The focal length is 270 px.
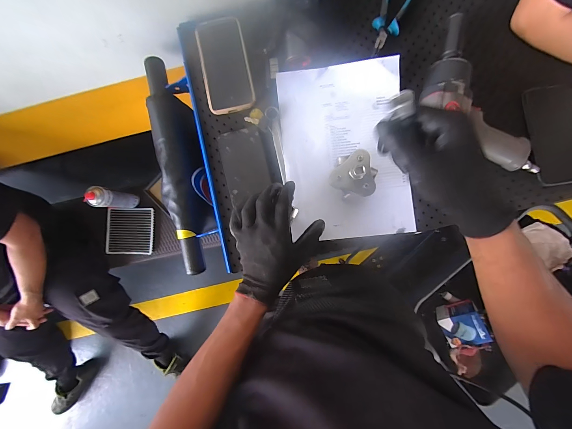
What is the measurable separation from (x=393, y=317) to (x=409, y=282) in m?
0.442

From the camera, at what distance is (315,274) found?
488 millimetres

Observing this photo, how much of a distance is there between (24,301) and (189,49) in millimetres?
991

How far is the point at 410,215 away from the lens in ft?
1.488

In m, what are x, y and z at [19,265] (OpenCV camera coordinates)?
(-0.822, 0.156, 0.826)

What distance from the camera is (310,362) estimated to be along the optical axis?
0.314 m

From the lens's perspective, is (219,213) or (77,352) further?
(77,352)

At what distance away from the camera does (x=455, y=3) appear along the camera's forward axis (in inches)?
18.13

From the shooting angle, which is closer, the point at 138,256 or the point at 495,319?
the point at 495,319

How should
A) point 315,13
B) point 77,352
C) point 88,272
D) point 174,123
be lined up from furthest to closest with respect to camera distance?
point 77,352 → point 88,272 → point 174,123 → point 315,13

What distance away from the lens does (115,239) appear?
3.377ft

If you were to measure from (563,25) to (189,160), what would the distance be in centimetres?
65.1

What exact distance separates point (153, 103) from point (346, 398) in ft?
1.846

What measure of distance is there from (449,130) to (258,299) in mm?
321

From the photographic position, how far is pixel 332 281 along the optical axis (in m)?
0.465

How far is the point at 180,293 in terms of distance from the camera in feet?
4.601

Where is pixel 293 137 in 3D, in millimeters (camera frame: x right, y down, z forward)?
(14, -136, 469)

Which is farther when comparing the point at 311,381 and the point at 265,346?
the point at 265,346

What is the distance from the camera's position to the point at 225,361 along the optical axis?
14.26 inches

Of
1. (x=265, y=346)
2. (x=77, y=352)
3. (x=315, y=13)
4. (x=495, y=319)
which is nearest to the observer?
(x=495, y=319)

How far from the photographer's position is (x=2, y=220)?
0.732 metres

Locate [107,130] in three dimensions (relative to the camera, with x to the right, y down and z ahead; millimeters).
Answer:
(-532, -250, 799)

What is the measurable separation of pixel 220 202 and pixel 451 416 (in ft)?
1.343
